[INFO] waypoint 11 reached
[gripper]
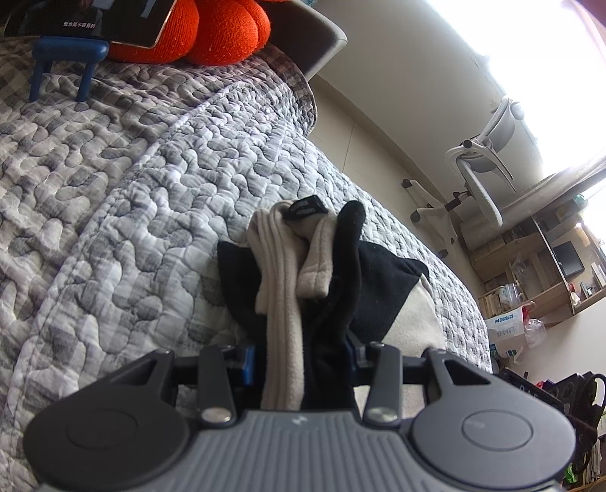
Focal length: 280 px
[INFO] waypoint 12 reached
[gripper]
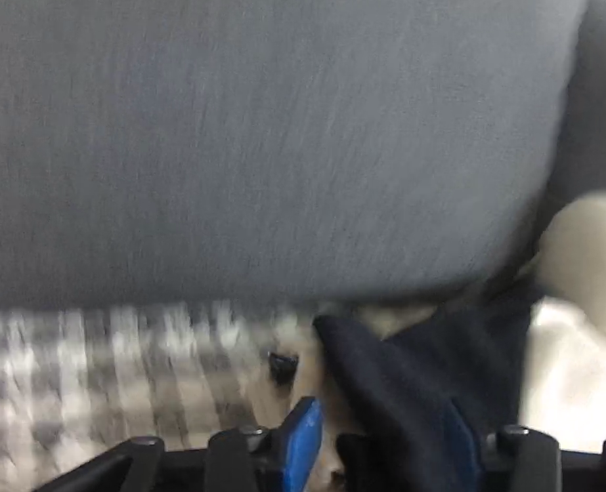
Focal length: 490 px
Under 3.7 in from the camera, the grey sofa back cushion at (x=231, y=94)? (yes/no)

no

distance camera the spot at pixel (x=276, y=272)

approx. 10.2 in

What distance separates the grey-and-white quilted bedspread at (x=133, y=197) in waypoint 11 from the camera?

approx. 6.2 in

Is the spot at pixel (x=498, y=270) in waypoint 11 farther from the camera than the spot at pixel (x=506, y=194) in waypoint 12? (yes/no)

yes

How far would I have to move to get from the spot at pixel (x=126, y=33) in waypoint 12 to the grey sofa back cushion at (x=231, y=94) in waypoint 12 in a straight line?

approx. 2.5 in

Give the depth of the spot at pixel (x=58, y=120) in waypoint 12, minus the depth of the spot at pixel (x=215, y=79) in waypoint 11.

-3.0 in

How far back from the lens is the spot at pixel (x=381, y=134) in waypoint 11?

approx. 75.6 in

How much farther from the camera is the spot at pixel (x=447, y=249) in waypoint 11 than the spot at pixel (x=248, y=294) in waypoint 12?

56.0 in

